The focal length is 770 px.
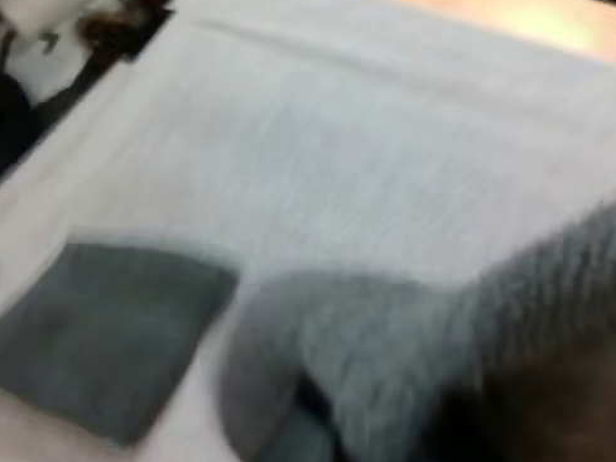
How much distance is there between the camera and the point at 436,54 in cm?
57.7

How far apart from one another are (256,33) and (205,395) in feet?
0.986

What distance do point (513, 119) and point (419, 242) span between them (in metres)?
0.116

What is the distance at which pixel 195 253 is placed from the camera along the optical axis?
52.6 centimetres

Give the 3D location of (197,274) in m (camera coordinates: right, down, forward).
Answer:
(-0.071, 0.028, 0.497)

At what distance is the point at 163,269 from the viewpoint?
50.0 cm

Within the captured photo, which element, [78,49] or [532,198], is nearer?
[532,198]

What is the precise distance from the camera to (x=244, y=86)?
59.9 centimetres

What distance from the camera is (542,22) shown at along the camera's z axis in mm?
570

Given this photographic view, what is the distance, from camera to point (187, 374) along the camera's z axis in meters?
0.480

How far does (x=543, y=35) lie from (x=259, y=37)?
219mm

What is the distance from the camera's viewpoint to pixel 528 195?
499 mm

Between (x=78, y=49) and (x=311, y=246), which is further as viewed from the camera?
(x=78, y=49)

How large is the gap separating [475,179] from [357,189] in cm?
8.0

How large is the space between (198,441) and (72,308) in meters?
0.121

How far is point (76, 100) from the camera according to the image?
63.6 cm

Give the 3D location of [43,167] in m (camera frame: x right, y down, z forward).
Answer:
(-0.205, -0.050, 0.607)

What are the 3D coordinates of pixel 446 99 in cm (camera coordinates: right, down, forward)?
(10.0, -9.5, 55.4)

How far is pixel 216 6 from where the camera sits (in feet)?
2.108

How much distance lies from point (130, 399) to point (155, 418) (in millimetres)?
19
